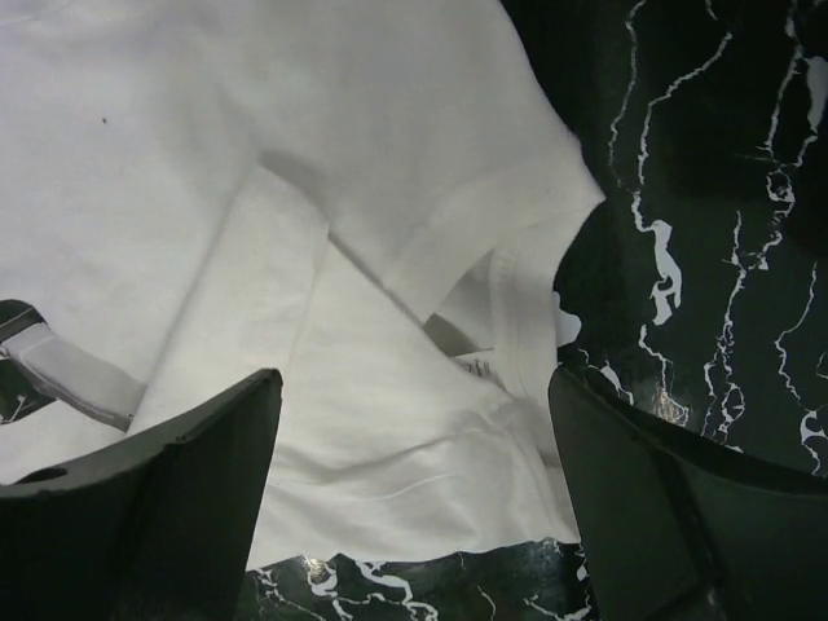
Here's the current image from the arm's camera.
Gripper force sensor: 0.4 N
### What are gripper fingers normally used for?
Grasping and holding objects

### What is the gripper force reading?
The gripper force reading is 0.4 N.

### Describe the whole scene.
White fabric with folds and seams is spread over a dark, glossy, marble-patterned surface with jagged white veins. Two dark gripper fingers reach in from the lower left and lower right. A strip with dark and pale parts shows at the left edge.

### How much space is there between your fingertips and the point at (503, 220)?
Around 88 millimetres.

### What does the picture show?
A rumpled piece of white fabric, which looks like a garment, lies on a dark surface with white veins.

